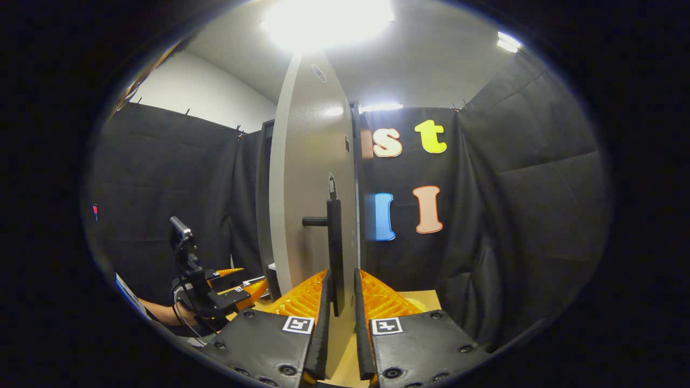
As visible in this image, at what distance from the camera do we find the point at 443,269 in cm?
81.2

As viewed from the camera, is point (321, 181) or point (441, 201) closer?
point (321, 181)

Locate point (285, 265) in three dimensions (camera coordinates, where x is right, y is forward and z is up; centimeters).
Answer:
(-5.1, 12.8, -6.5)

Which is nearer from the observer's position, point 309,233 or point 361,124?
point 309,233

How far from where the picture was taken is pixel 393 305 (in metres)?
0.082

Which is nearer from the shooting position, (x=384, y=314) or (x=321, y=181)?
(x=384, y=314)

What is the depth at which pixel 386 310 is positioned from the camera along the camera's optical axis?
0.078 metres

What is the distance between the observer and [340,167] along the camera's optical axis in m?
0.315

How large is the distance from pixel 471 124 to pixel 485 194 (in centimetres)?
45.1

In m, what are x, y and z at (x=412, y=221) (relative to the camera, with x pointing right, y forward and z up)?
(0.365, 0.878, -0.148)

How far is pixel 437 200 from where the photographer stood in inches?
33.66

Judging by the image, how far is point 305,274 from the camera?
153 mm

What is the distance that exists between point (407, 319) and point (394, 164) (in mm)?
933

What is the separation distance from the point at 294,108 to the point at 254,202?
0.962m

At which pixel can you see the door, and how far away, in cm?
(307, 178), 17.7 cm

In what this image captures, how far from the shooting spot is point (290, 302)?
0.088 metres

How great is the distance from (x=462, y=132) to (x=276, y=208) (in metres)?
1.138

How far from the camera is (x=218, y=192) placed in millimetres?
946
